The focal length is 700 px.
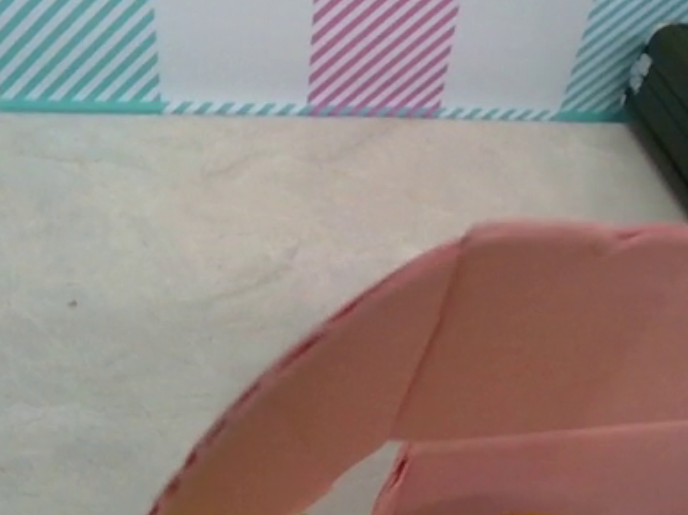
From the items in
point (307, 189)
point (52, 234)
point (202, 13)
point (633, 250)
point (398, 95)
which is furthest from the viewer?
point (398, 95)

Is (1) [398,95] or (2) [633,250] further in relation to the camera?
(1) [398,95]

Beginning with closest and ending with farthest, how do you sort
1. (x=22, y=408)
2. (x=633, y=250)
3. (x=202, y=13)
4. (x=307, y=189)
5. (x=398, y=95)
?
1. (x=633, y=250)
2. (x=22, y=408)
3. (x=307, y=189)
4. (x=202, y=13)
5. (x=398, y=95)

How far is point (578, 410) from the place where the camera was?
8.1 centimetres

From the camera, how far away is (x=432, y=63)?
1.447ft

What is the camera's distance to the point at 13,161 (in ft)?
1.17

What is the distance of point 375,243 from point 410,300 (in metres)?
0.28

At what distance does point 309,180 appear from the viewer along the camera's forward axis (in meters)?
0.37

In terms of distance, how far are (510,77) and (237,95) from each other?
0.18 meters

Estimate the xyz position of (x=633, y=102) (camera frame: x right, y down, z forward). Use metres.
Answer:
(0.186, -0.099, 0.438)

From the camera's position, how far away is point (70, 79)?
0.41 meters

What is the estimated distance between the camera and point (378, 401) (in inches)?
2.70

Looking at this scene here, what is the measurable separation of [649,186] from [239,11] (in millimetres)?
256

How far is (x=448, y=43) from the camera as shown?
0.43 m

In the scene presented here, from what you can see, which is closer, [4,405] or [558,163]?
[4,405]

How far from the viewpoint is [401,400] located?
0.07m

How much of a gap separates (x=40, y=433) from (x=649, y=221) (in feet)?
1.02

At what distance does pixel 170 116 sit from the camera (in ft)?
1.31

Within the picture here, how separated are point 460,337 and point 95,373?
0.736ft

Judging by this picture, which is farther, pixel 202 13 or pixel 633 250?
pixel 202 13

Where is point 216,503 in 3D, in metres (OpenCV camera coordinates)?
(-0.012, 0.023, 0.065)

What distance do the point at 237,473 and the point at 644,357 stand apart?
4.6 cm

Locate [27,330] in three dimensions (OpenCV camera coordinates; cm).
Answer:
(-12.0, 2.8, 27.6)
